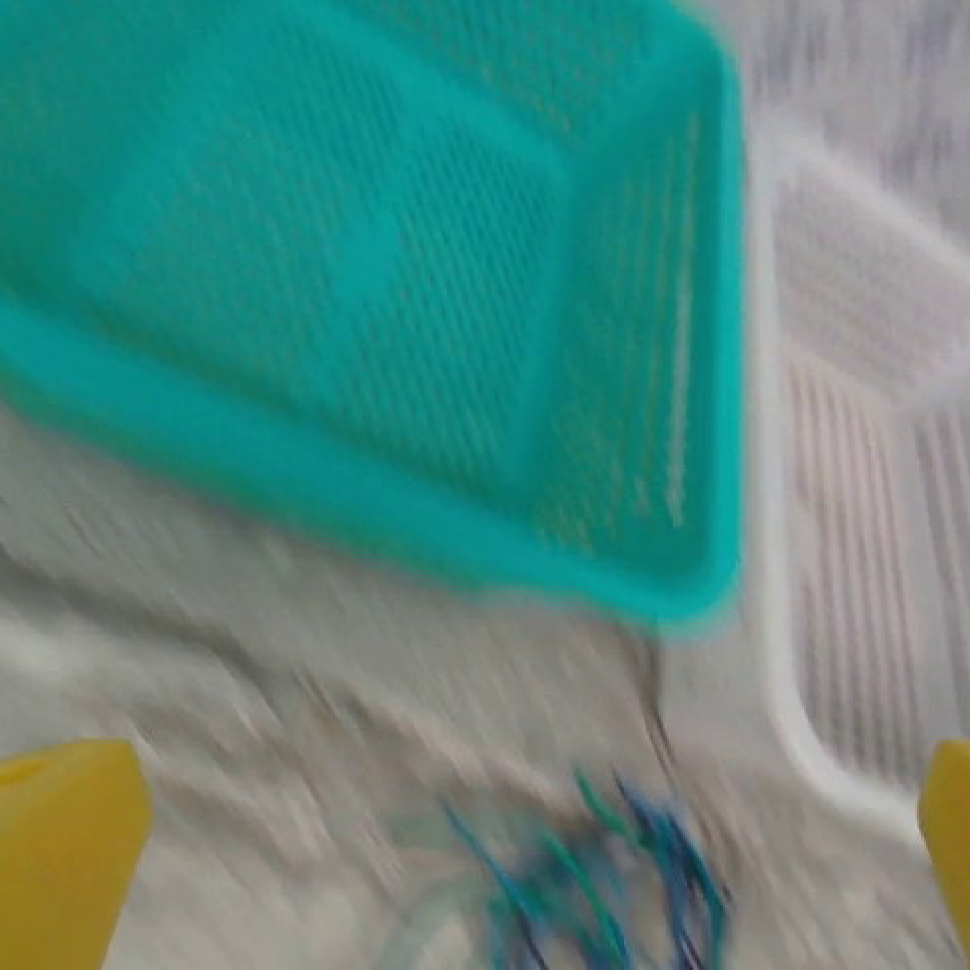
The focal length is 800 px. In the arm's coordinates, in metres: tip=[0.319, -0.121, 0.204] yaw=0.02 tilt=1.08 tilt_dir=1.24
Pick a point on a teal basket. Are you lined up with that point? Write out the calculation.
Teal basket: at (374, 267)
Spot straight below the gripper: (193, 880)
Offset right in the picture ≈ 0.027 m
Offset up in the picture ≈ 0.252 m
Picture right, in the arm's axes = (cos(yaw), sin(yaw)) = (cos(0.02), sin(0.02)) = (1.000, 0.020)
Picture up, in the arm's axes = (-sin(yaw), cos(yaw)) = (-0.020, 1.000)
Move = offset right × picture right + offset up × picture up = 0.027 × (1.000, 0.020) + 0.252 × (-0.020, 1.000) = (0.022, 0.253) m
Goal = tip + move = (0.319, -0.121) + (0.022, 0.253) = (0.341, 0.132) m
Distance to move = √(0.022² + 0.253²) = 0.254 m
Lined up (within 0.02 m)? 0.254 ≥ 0.02, so no
